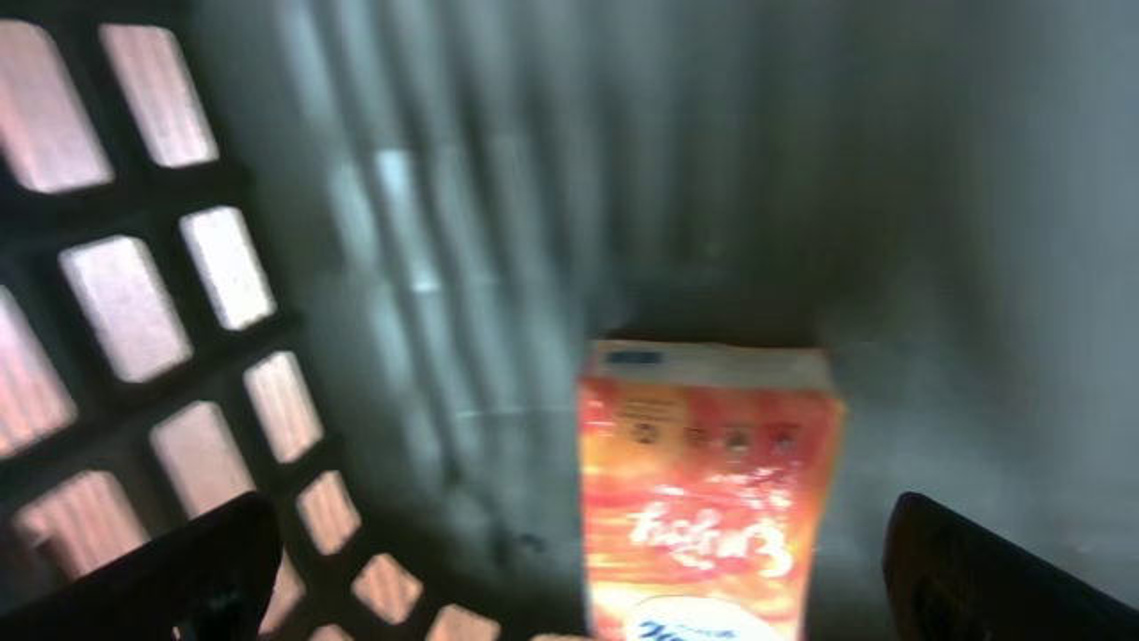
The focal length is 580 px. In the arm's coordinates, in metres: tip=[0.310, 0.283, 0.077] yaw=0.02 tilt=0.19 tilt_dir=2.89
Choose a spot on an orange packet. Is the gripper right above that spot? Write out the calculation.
Orange packet: pixel (709, 419)
Spot straight below the gripper: (588, 446)
Gap right in the image: about 0.023 m
Gap up in the image: about 0.008 m
Image right, in the arm's axes = (cos(yaw), sin(yaw)) = (cos(0.02), sin(0.02)) = (1.000, 0.020)
Image up, in the arm's axes = (-sin(yaw), cos(yaw)) = (-0.020, 1.000)
Move = gap right * image right + gap up * image up = 0.023 * (1.000, 0.020) + 0.008 * (-0.020, 1.000) = (0.023, 0.008) m
Goal = tip + move = (0.310, 0.283) + (0.023, 0.008) = (0.333, 0.291) m
Length of the move = sqrt(0.023^2 + 0.008^2) = 0.024 m
Lined up (within 0.02 m)? 0.024 >= 0.02, so no
